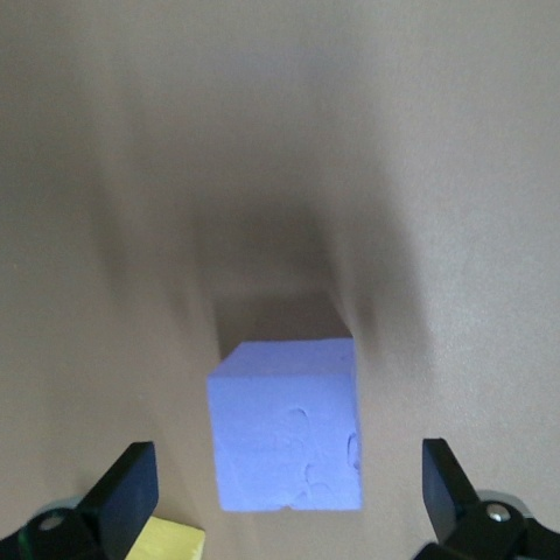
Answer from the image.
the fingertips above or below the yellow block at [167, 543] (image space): Above
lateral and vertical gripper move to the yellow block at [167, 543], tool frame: Left: 0.067 metres, down: 0.082 metres
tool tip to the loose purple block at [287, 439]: 0.009 metres
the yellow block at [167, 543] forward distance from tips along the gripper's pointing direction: 0.058 metres
